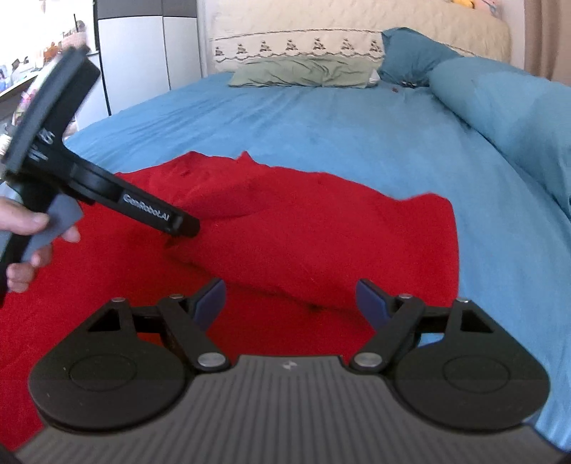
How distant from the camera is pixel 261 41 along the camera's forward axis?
124.5cm

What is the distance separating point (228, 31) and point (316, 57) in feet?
2.294

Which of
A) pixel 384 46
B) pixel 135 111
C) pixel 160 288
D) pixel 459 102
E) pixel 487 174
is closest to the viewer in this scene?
pixel 160 288

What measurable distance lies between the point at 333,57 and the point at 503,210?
3.442ft

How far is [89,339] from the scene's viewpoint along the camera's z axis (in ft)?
0.178

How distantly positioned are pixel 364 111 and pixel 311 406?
25.57 inches

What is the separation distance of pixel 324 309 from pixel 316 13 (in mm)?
1528

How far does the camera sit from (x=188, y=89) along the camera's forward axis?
1.017 metres

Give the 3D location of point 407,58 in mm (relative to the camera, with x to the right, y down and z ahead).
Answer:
(552, -783, 978)

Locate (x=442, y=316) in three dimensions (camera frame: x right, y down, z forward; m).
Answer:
(0.053, 0.032, 0.078)

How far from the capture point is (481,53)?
890mm

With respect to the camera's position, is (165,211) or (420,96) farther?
(420,96)

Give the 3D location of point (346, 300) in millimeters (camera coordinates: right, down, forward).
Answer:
(33, 44, 148)

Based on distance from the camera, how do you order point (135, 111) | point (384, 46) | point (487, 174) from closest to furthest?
point (487, 174)
point (135, 111)
point (384, 46)

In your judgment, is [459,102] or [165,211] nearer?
[165,211]

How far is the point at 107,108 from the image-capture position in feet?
2.918

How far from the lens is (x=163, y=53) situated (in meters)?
1.135

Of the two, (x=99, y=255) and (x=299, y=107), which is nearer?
(x=99, y=255)

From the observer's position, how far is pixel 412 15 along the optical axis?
946mm

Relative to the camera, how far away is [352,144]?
1.302ft

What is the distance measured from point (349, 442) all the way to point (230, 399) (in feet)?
0.082

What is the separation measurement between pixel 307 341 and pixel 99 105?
122.5 centimetres

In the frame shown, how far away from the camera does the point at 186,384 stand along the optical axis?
0.049 metres
